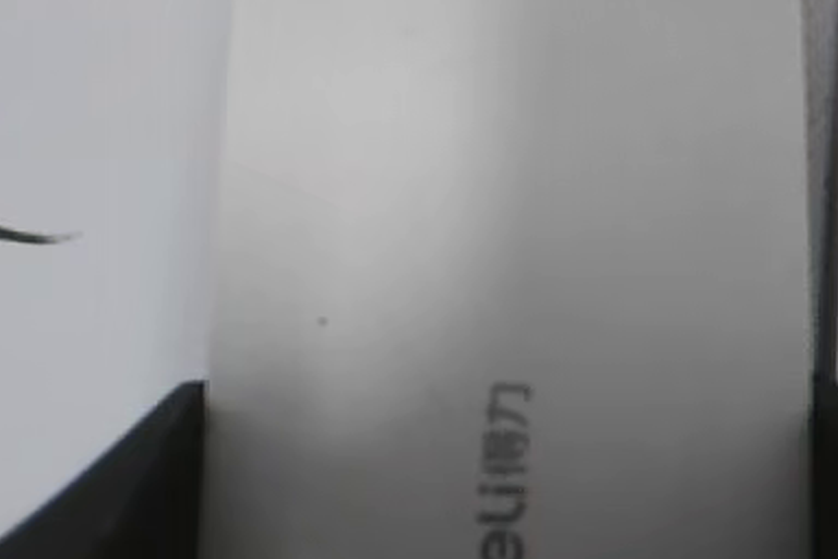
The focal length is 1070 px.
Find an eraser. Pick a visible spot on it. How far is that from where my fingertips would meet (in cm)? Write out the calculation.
Where the fingertips would meet: at (500, 449), depth ~ 12.1 cm
Eraser: at (507, 284), depth ~ 10.4 cm
Forward = object depth - fingertip depth = 10.4 - 12.1 = -1.7 cm
Right of the fingertips ~ 0.1 cm
Down from the fingertips ~ -2.0 cm
Distance = sqrt(forward**2 + right**2 + down**2) = sqrt((-1.7)**2 + 0.1**2 + (-2.0)**2) = 2.6 cm
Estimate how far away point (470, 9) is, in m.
0.11
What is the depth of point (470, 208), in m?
0.10
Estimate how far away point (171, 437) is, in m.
0.10
